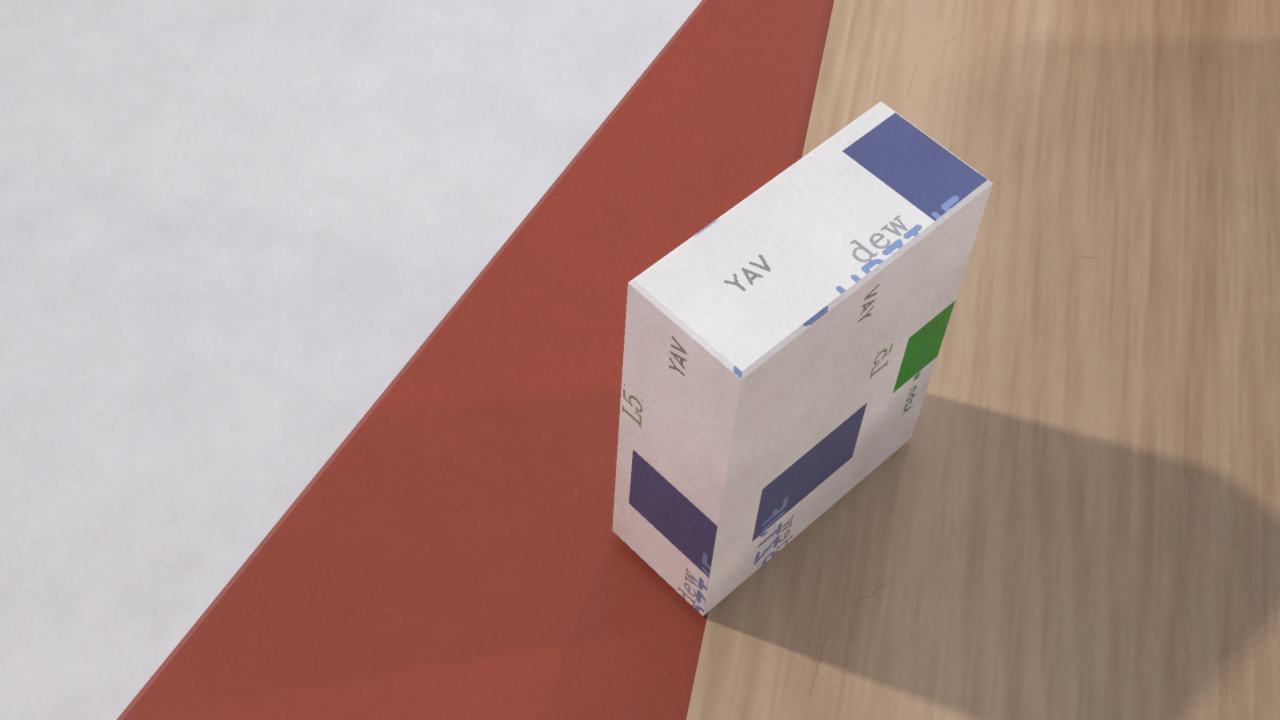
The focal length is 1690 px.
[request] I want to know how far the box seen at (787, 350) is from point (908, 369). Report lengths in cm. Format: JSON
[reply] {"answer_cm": 6.2}
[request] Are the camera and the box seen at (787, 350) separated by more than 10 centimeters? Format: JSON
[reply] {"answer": true}
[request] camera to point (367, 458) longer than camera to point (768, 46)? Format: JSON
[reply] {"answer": false}
